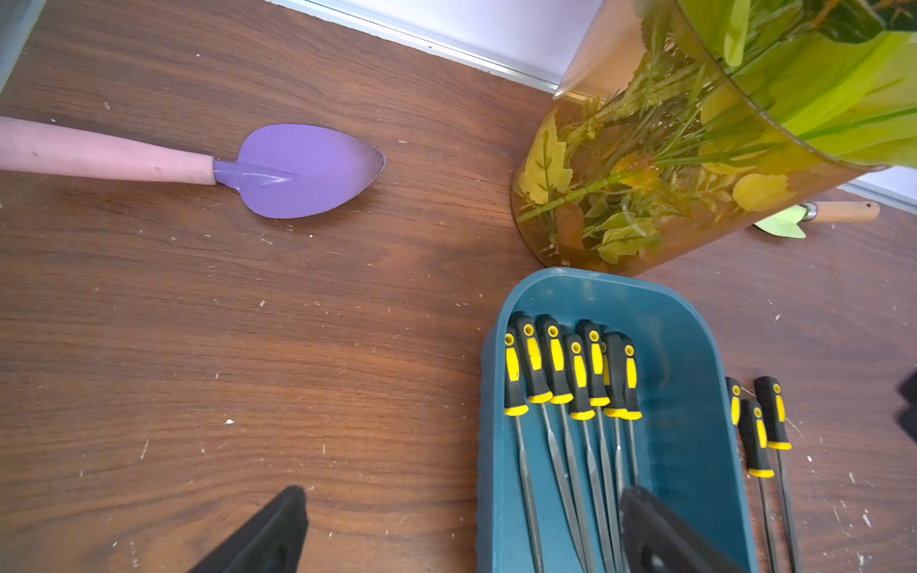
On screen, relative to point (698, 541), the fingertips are higher.
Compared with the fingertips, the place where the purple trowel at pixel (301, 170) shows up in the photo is higher.
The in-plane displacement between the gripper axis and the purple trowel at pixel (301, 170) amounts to 0.12m left and 0.07m up.
